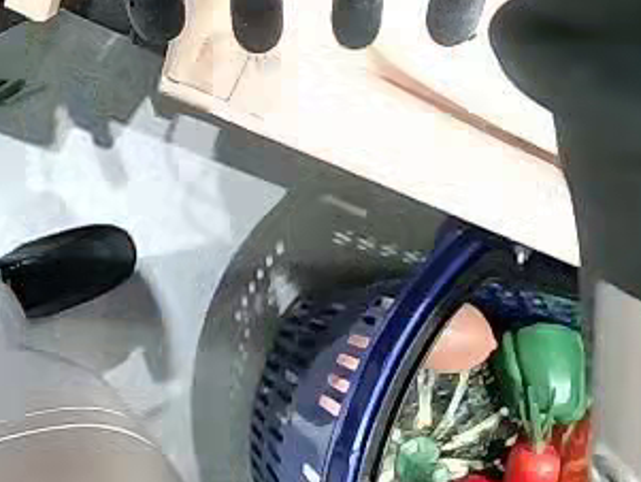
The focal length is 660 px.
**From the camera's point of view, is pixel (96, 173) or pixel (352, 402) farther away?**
Pixel (96, 173).

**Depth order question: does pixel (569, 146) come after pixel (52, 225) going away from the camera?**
No.

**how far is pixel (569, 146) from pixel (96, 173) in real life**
64 cm.

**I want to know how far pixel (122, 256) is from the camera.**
66 cm.

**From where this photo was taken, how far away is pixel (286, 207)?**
63 cm.

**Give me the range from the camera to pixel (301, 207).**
61 cm.

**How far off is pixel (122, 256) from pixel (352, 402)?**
34 cm.

